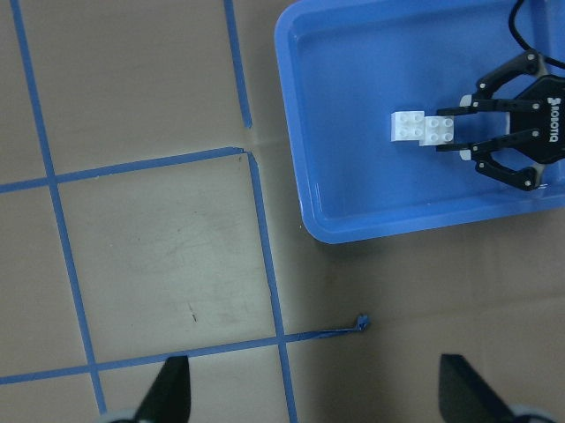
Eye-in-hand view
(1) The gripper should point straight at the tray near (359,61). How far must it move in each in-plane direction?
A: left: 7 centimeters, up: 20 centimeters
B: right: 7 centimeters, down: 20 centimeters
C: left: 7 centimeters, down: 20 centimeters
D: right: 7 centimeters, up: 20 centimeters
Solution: D
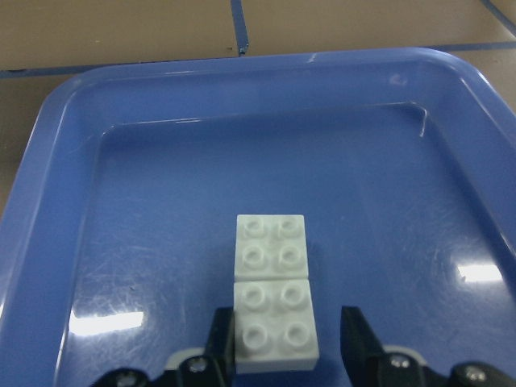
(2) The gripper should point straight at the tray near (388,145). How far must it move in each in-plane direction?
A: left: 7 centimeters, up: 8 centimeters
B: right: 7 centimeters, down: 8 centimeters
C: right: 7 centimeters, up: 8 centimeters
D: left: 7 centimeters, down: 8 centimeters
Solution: C
